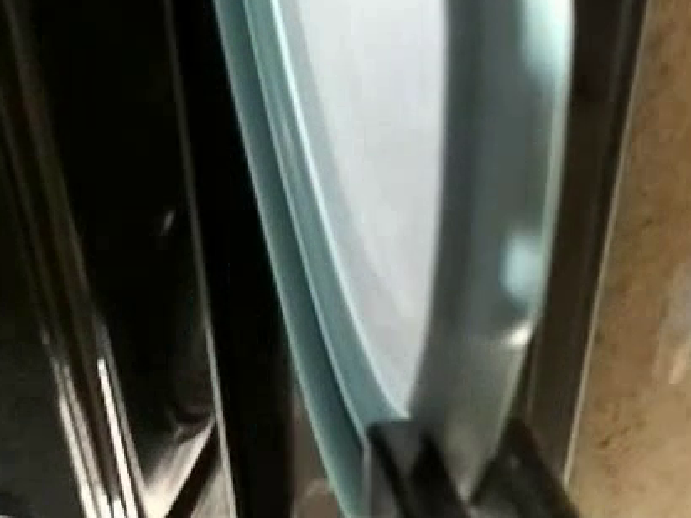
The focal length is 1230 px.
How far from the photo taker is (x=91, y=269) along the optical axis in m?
0.655

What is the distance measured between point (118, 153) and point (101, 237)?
5.9 cm

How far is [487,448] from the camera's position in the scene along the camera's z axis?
0.158 meters

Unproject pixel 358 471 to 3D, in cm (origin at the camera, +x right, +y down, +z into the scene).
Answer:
(0.2, 2.8, 16.1)

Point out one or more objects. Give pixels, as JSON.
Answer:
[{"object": "round blue plate", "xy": [348, 31]}]

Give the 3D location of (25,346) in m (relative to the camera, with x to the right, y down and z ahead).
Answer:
(-0.169, 0.046, 0.637)

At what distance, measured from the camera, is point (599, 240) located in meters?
0.549

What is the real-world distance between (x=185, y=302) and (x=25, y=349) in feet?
0.308

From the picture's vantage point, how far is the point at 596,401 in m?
0.737

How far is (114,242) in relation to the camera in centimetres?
64.6

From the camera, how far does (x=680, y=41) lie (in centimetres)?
59.4

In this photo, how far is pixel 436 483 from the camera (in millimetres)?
150

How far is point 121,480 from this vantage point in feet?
2.420
